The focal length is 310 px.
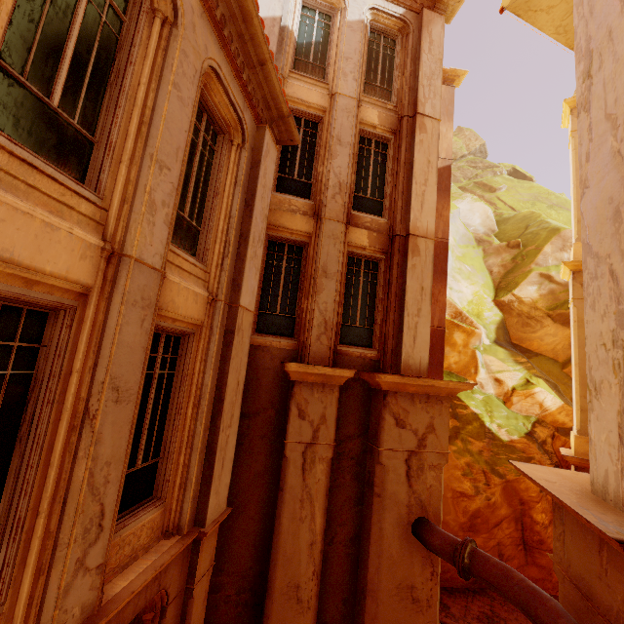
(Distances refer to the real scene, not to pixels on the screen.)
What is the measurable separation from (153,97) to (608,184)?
22.9 ft

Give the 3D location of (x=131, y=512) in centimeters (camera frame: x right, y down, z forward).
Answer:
(-253, 280, 436)

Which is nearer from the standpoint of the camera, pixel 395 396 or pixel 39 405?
pixel 39 405

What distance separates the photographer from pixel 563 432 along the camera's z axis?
14.4 metres

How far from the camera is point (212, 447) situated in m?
5.48

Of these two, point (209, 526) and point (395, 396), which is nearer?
point (209, 526)

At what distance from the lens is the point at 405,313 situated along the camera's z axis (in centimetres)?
831

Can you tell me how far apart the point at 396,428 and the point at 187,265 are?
5981mm

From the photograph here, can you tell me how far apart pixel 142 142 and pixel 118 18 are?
145 cm

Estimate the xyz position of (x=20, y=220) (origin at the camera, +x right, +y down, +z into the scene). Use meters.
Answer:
(-2.37, -0.74, 2.54)

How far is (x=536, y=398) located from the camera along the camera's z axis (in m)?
14.9

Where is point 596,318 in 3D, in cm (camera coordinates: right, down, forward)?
(479, 11, 526)

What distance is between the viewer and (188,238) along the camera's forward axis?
529cm

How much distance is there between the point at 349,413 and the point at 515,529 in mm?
10271

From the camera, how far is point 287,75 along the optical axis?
879cm

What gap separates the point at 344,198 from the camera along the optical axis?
8.56 metres

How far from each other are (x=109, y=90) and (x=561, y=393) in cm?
2005

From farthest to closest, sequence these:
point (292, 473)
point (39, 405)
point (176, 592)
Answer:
point (292, 473), point (176, 592), point (39, 405)

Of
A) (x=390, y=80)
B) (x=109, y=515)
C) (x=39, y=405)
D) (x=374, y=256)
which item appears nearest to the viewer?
(x=39, y=405)

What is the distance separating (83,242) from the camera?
310 cm

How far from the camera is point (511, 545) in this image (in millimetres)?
12211

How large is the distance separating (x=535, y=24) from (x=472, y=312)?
12322 mm

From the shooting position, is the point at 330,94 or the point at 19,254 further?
the point at 330,94
